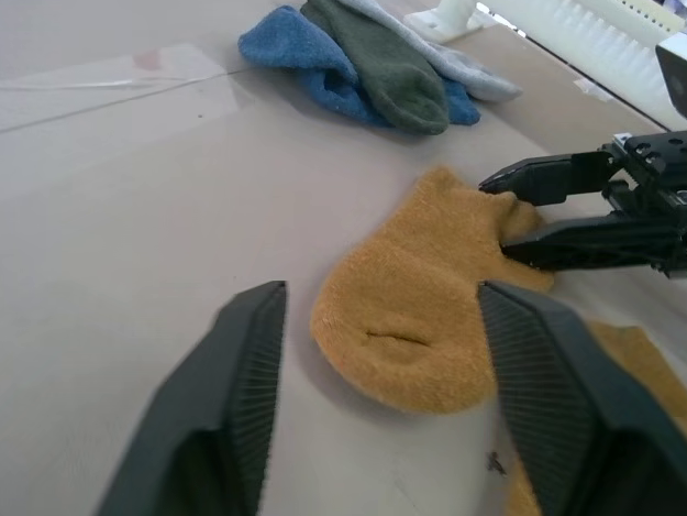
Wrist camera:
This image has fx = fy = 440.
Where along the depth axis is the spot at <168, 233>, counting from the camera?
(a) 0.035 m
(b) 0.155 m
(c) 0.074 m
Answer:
(b)
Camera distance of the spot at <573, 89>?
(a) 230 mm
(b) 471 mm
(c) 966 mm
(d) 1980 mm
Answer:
(b)
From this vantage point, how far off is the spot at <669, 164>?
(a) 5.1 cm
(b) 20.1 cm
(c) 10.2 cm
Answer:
(b)
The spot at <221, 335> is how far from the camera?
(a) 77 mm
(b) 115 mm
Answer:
(a)
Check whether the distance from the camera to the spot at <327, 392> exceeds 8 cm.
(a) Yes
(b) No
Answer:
(a)
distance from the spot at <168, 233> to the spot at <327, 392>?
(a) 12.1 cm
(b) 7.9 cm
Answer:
(b)
